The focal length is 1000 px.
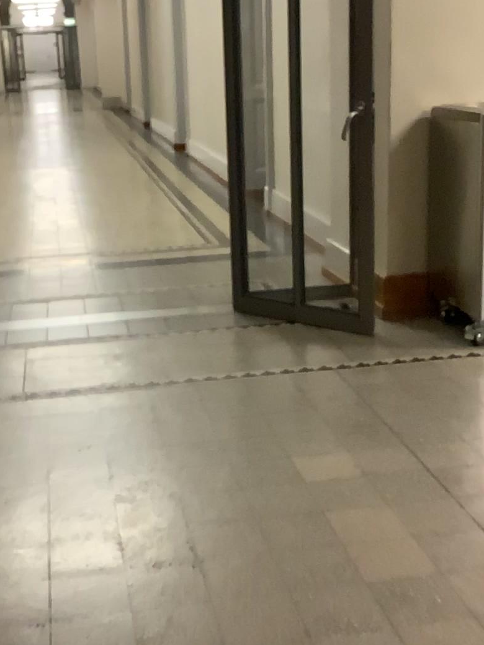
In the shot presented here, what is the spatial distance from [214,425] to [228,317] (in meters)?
1.36

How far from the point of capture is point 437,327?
466 centimetres

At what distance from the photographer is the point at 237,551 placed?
2743 mm

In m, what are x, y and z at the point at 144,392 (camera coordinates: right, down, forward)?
(-0.39, 0.28, 3.96)

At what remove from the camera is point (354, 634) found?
7.72ft

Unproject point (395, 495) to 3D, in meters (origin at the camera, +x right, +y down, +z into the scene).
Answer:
(0.46, 0.51, 3.03)

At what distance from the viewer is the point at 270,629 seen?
7.81ft

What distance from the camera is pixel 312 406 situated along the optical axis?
3.77m

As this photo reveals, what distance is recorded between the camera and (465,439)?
343cm

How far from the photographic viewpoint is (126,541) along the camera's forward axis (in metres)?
2.81

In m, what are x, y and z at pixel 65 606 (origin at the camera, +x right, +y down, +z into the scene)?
(-0.44, 0.71, 2.50)

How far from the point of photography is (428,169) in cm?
471

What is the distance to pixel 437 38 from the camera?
462 centimetres
